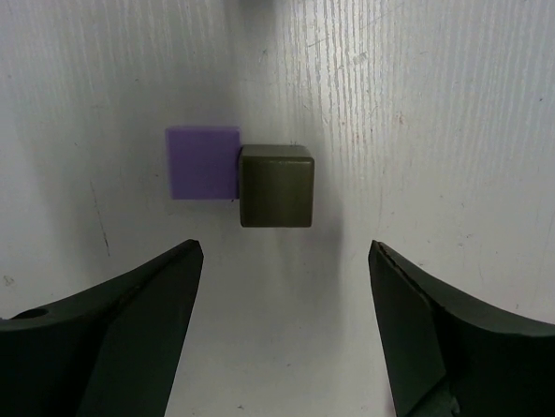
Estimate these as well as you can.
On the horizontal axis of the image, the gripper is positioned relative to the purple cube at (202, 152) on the right.
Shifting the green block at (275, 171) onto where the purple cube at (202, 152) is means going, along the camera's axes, 0.030m to the left, 0.009m up and 0.009m forward.
